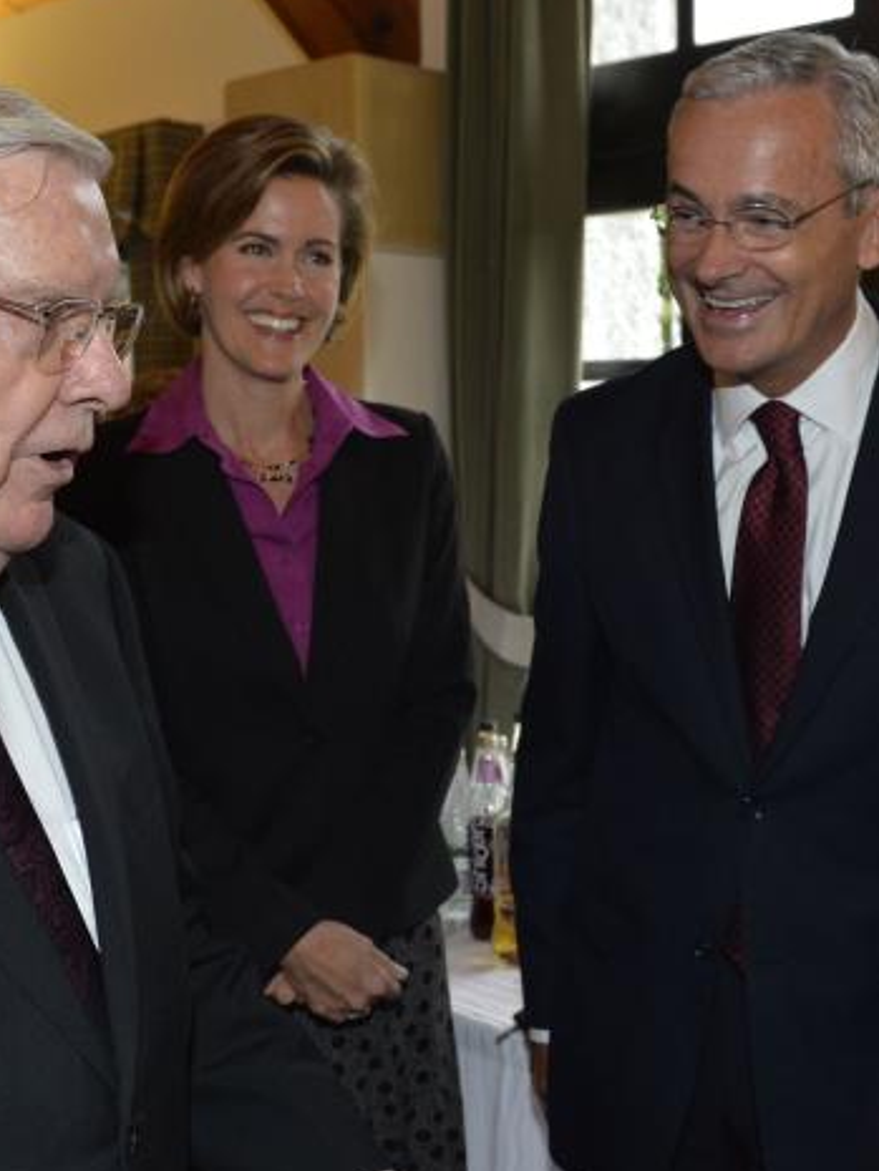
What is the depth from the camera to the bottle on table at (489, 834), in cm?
299.4
